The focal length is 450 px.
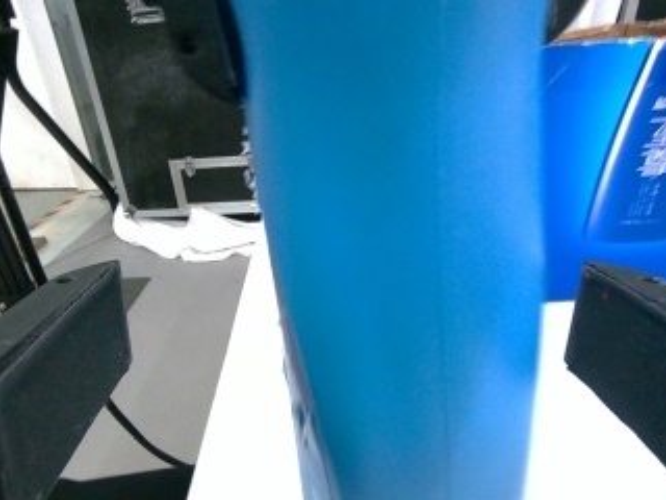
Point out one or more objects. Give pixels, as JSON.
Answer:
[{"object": "bottle", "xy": [396, 238]}]

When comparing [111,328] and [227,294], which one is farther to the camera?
[227,294]

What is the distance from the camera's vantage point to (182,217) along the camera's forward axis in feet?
6.773

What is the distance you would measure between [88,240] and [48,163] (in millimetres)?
994

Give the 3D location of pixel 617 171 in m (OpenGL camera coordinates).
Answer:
(0.167, 0.046, -0.276)

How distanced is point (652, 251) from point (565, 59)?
0.142m

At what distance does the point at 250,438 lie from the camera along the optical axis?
8.93 inches

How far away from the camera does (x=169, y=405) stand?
3.611ft

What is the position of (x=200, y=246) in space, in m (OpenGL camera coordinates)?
(-0.530, 0.012, -1.784)

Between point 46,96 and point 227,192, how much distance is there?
1142 mm

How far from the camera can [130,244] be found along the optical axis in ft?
6.391

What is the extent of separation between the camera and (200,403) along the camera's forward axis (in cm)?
109.8

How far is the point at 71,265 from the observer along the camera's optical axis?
1797 millimetres

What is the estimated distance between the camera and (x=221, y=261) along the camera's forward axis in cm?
177.3

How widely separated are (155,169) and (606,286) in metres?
2.139

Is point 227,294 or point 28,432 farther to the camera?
point 227,294

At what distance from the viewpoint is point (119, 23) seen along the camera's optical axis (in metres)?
1.735

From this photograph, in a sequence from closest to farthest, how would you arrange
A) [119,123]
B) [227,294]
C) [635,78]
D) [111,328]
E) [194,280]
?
[111,328] < [635,78] < [227,294] < [194,280] < [119,123]
